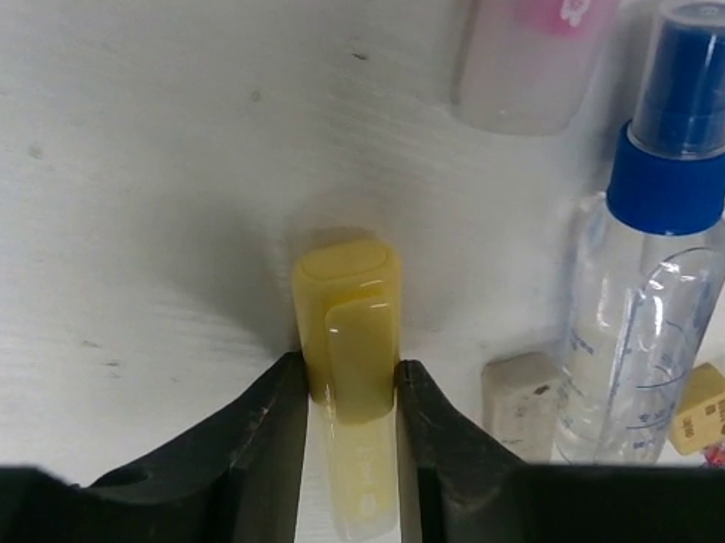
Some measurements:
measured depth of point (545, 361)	6.6 inches
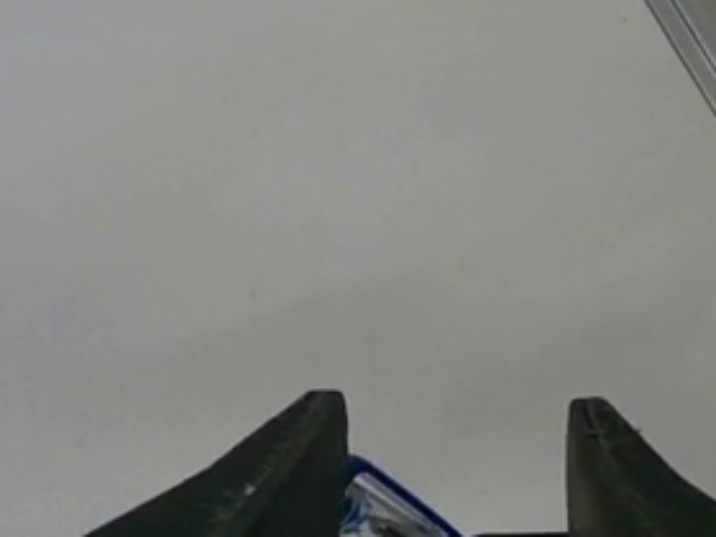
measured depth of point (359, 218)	20.7 inches
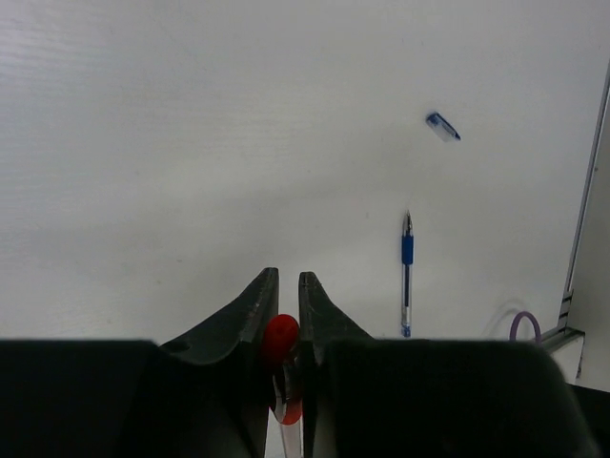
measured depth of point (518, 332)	20.8 inches
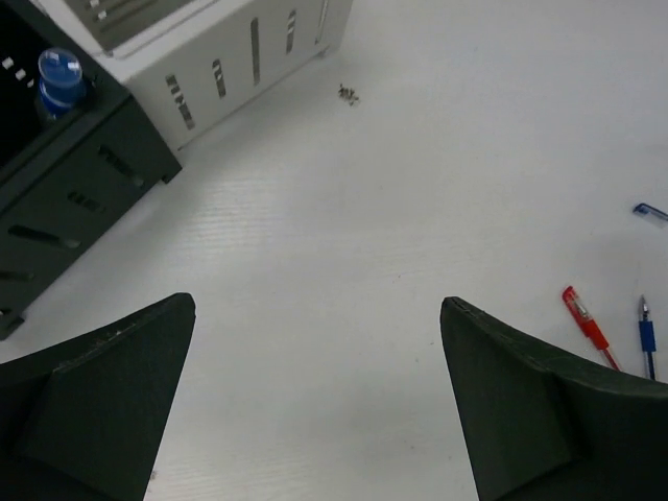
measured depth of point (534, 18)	15.9 inches
